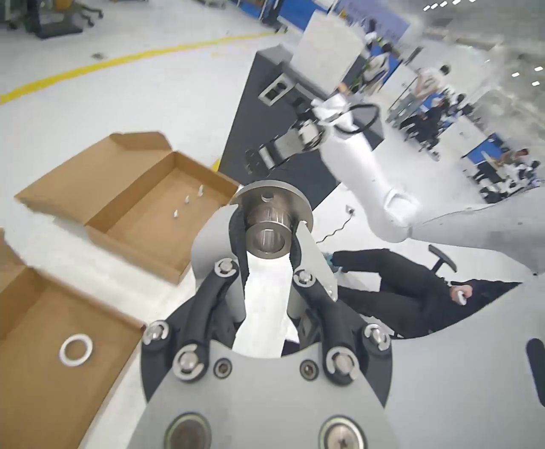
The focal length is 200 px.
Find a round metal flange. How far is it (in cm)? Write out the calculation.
Pixel: (273, 206)
Opposite edges: (246, 227), (309, 205)
Size in the image = sqrt((309 - 246)**2 + (227 - 205)**2) = 67 px
Actual size ~ 4.4 cm
Depth = focal length * actual size / size in the image = 200 * 4.4 / 67 = 13.1 cm
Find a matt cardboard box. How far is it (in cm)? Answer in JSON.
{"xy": [124, 187], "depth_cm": 46.5}
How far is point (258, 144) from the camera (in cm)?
122.8
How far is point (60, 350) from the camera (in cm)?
31.5
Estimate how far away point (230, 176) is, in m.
1.501
